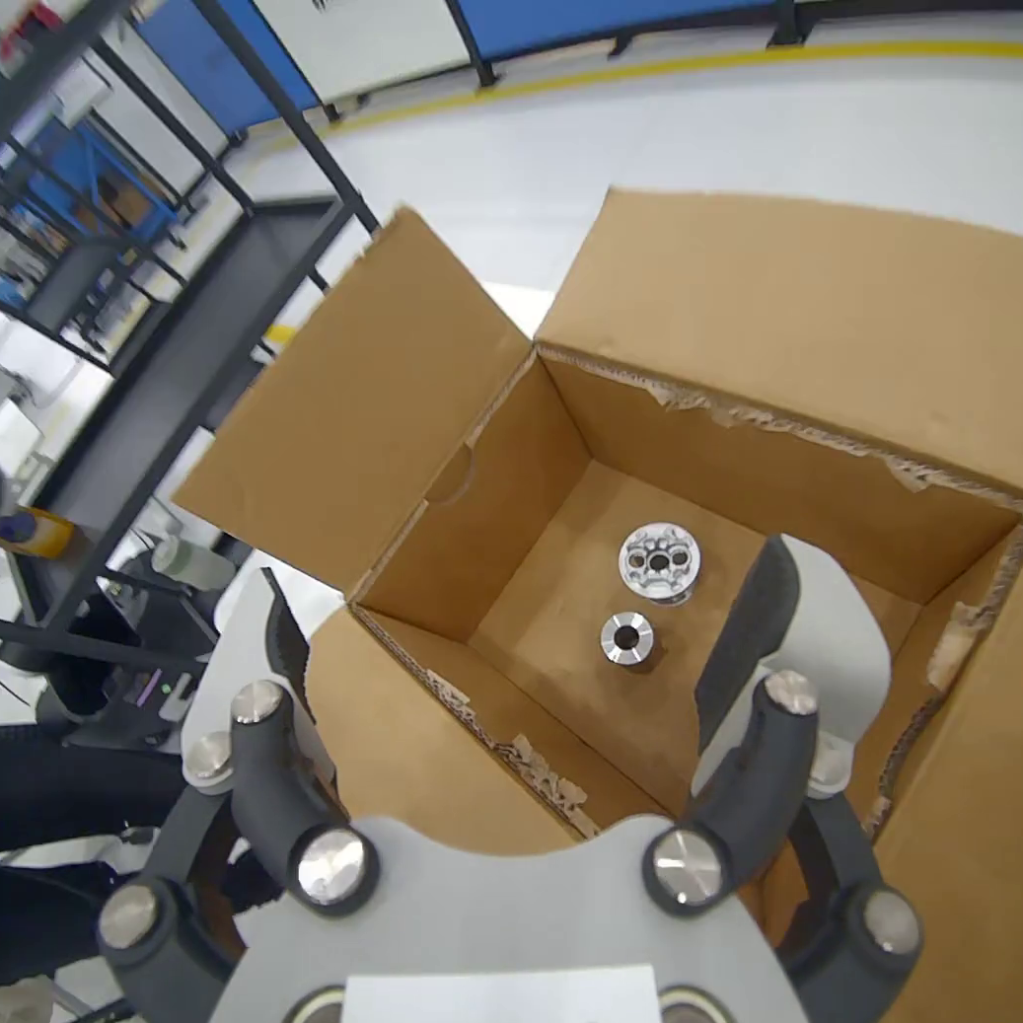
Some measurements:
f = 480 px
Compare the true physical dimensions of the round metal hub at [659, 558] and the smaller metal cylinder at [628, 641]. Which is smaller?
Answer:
The smaller metal cylinder.
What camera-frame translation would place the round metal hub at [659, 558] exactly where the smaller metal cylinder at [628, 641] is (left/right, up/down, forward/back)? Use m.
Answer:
0.022 metres left; 0.061 metres down; 0.001 metres forward.
